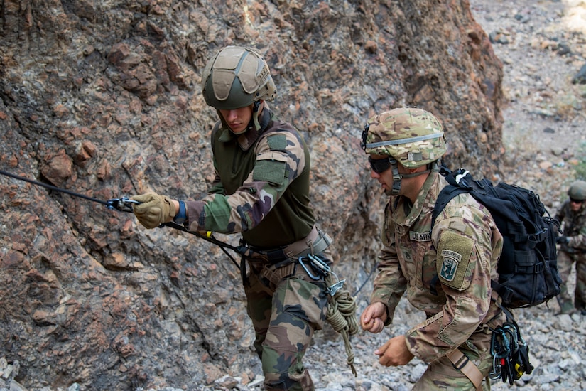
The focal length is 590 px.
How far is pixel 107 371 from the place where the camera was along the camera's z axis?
190 inches

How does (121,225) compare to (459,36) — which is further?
(459,36)

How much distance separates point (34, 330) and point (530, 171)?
9629mm

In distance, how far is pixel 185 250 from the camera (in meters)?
5.51

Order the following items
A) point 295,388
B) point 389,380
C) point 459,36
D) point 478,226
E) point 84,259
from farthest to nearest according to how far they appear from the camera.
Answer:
point 459,36 > point 389,380 > point 84,259 > point 295,388 > point 478,226

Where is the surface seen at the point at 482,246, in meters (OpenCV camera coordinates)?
(1.00, 0.27, 3.12)

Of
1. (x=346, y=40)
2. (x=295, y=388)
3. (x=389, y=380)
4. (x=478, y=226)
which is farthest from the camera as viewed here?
(x=346, y=40)

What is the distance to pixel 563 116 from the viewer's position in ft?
45.2

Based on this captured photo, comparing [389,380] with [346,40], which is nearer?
[389,380]

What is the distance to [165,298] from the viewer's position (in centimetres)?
538

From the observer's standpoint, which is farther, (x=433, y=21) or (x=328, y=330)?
(x=433, y=21)

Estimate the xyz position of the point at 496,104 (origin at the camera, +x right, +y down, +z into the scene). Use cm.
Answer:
(337, -151, 985)

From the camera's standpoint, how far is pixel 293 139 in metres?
3.72

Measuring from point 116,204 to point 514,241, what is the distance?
2.20m

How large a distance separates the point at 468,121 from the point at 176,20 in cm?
491

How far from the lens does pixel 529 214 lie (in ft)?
11.1

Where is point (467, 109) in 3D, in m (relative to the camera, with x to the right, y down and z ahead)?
(2.60, -1.27, 8.83)

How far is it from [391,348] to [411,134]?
1201 millimetres

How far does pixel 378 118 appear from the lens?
135 inches

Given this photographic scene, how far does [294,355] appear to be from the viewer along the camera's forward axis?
380cm

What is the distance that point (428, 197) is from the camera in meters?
3.36

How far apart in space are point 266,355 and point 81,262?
1947 mm

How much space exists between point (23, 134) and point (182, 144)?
1.47 m
